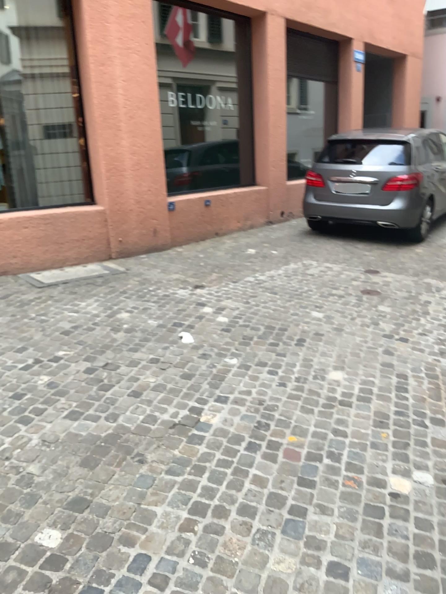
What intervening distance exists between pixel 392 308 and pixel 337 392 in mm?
1833

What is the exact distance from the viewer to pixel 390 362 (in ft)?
11.9

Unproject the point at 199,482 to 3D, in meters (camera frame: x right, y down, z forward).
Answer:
(-0.10, 0.89, 2.31)

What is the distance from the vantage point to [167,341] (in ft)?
12.5

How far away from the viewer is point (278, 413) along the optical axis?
2.91 m

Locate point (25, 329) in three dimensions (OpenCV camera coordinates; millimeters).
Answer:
(-1540, 306, 3906)

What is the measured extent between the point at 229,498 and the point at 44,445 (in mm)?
989

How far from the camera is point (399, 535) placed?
6.78 feet

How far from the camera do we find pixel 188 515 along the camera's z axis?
211 centimetres

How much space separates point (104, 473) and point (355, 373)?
6.06 feet

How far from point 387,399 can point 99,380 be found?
1.81 metres

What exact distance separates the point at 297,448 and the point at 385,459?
0.44 m

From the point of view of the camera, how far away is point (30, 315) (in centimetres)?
418

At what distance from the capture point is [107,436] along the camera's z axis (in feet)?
8.57

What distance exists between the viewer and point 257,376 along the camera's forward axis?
3340 mm

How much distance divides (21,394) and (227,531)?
159 centimetres

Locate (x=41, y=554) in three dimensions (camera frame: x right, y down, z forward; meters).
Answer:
(-0.69, 1.01, 1.89)

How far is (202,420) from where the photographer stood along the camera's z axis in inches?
111

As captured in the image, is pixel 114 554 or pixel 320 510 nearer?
pixel 114 554
